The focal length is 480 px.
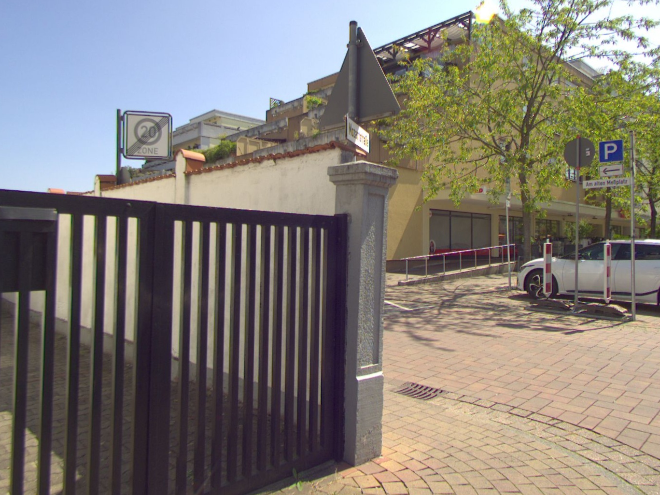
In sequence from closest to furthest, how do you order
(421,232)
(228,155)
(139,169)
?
(421,232)
(228,155)
(139,169)

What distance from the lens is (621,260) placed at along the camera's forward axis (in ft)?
36.0

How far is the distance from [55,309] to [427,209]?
16.1 meters

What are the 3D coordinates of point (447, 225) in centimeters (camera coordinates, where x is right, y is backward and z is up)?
(546, -2244, 100)

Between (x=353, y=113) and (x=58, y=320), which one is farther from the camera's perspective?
(x=58, y=320)

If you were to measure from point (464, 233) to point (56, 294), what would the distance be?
19.2m

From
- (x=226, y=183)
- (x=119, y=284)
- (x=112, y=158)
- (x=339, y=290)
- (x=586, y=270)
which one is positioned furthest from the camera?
(x=339, y=290)

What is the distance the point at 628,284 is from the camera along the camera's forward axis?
1085 cm

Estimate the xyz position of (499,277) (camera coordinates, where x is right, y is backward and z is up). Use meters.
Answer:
(6.22, -17.73, -1.06)

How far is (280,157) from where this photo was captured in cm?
384

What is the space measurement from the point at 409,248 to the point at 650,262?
33.9 feet

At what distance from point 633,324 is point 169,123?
338 inches

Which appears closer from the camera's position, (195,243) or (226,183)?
(195,243)

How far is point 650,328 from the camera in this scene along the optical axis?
27.6 feet

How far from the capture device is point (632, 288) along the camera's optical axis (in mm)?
10775

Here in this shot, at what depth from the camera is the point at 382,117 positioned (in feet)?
11.6

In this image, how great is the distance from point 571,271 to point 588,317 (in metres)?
2.49

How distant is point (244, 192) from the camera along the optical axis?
4.20 metres

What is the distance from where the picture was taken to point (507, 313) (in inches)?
391

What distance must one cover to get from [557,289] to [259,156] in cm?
1020

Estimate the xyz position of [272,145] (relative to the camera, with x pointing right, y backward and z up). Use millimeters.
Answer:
(-2770, -22806, 4746)

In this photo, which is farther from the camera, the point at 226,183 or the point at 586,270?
the point at 586,270

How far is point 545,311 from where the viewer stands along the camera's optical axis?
9946mm
